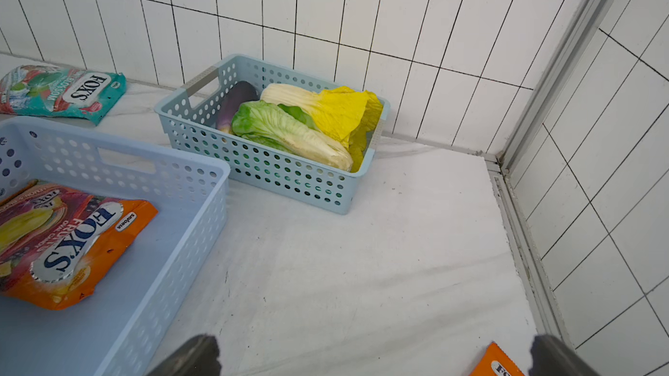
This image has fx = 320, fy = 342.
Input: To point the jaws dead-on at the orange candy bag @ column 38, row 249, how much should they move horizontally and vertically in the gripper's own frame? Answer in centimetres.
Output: Move 33.0 centimetres left and 11.9 centimetres down.
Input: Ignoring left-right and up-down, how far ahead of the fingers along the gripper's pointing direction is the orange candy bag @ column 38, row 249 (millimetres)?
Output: 184 millimetres.
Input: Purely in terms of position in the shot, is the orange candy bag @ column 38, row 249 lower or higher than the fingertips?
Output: The orange candy bag @ column 38, row 249 is higher in the shot.
